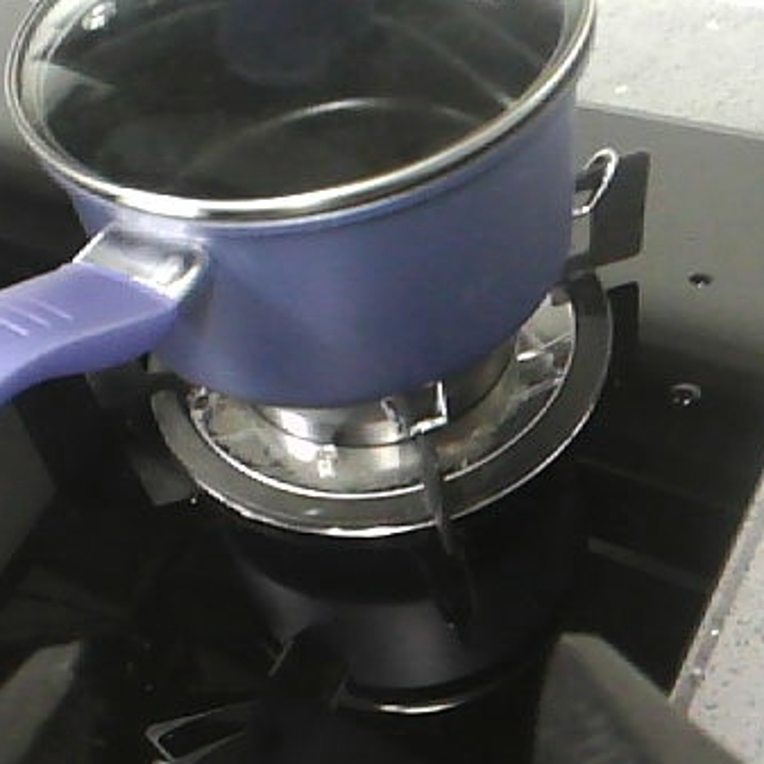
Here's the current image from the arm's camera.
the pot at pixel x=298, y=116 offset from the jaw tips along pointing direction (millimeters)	204
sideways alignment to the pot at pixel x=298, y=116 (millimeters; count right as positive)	-6
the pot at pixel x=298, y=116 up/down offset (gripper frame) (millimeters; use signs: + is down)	-43
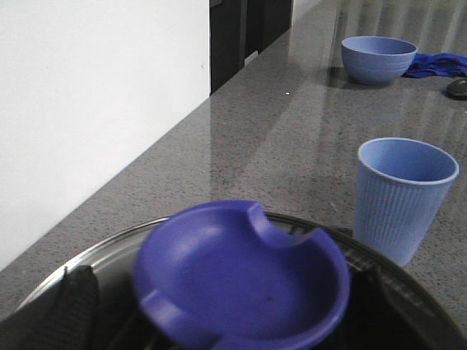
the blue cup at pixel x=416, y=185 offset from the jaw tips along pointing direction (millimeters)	202
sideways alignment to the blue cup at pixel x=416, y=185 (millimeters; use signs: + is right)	154
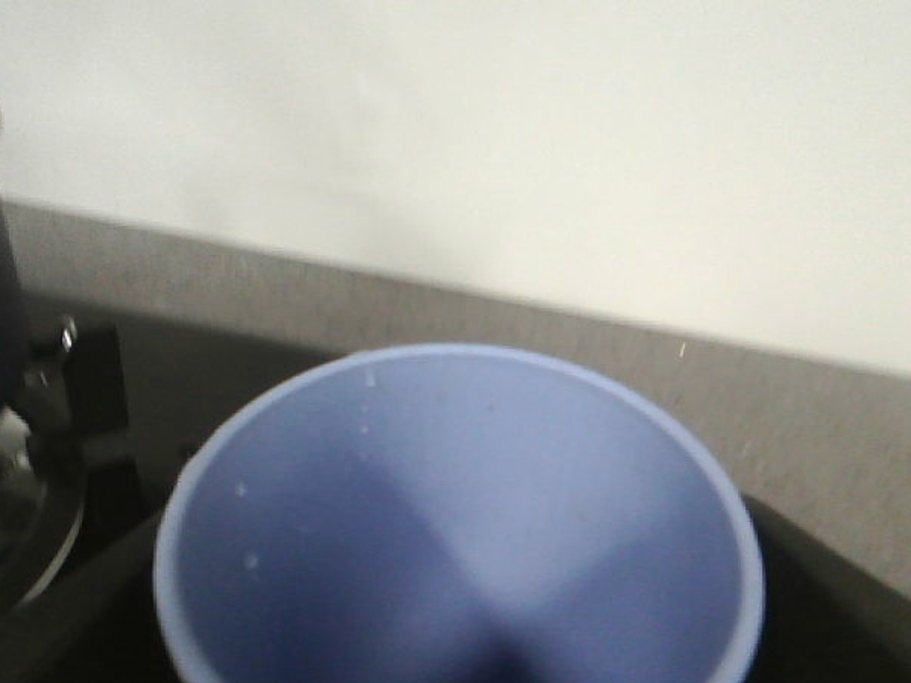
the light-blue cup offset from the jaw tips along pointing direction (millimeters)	46
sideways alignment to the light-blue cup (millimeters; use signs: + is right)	-9
